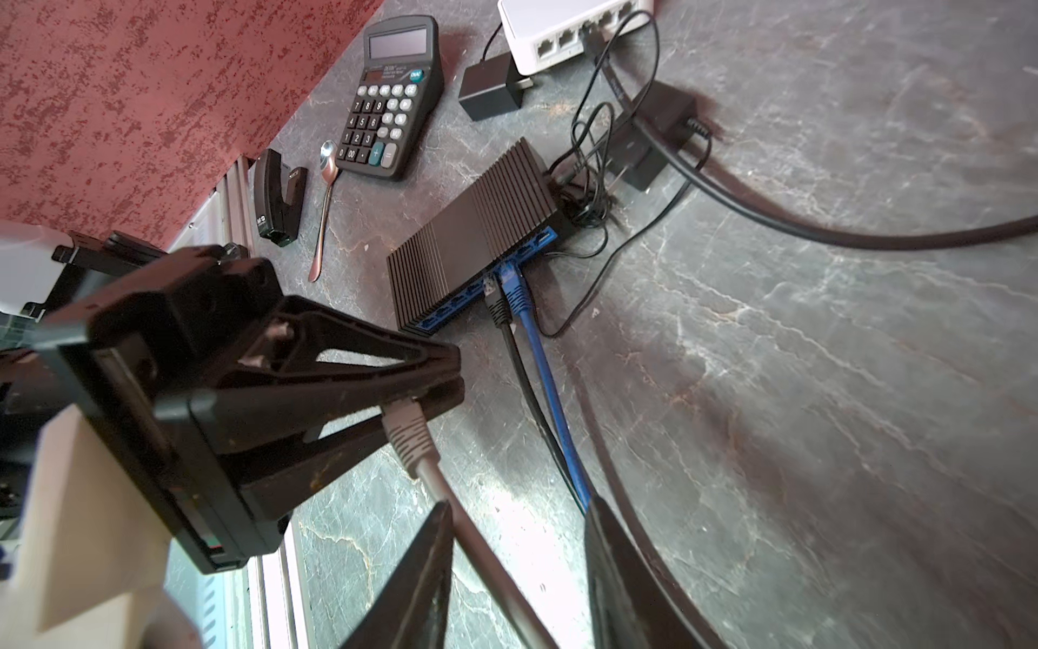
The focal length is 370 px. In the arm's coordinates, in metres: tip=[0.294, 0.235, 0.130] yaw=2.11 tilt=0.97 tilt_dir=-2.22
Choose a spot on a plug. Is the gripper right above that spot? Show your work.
Plug: at (495, 86)
Spot straight below the gripper: (616, 502)
Error right in the picture ≈ -0.055 m
Error up in the picture ≈ 0.284 m
Picture right, in the arm's axes = (cos(yaw), sin(yaw)) = (cos(2.11), sin(2.11)) = (-0.513, 0.858)
Picture up, in the arm's axes = (-sin(yaw), cos(yaw)) = (-0.858, -0.513)
Move = error right × picture right + error up × picture up = -0.055 × (-0.513, 0.858) + 0.284 × (-0.858, -0.513) = (-0.215, -0.193) m
New position = tip + move = (0.294, 0.235) + (-0.215, -0.193) = (0.079, 0.042) m
Length of the move = √((-0.215)² + (-0.193)²) = 0.289 m
Lined up (within 0.02 m)? 0.289 ≥ 0.02, so no
